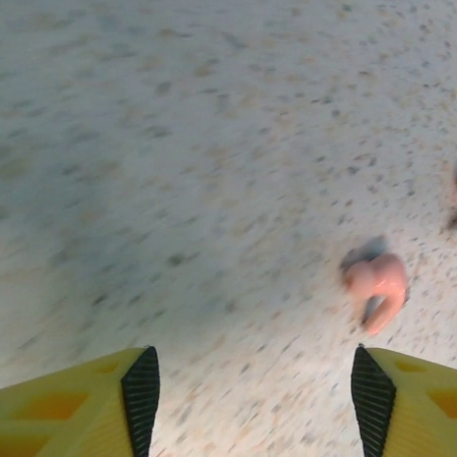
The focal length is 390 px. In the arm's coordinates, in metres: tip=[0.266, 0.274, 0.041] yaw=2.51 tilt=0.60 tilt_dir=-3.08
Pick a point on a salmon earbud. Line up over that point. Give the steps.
Salmon earbud: pixel (378, 277)
Spot straight below the gripper: (210, 328)
Offset right in the image ≈ 0.065 m
Offset up in the image ≈ 0.010 m
Image right, in the arm's axes = (cos(yaw), sin(yaw)) = (cos(2.51), sin(2.51)) = (-0.807, 0.590)
Image up, in the arm's axes = (-sin(yaw), cos(yaw)) = (-0.590, -0.807)
Move = offset right × image right + offset up × image up = 0.065 × (-0.807, 0.590) + 0.010 × (-0.590, -0.807) = (-0.058, 0.030) m
New position = tip + move = (0.266, 0.274) + (-0.058, 0.030) = (0.208, 0.304) m
Length of the move = √((-0.058)² + 0.030²) = 0.065 m
Lined up to begin with (within 0.02 m)? 0.065 ≥ 0.02, so no
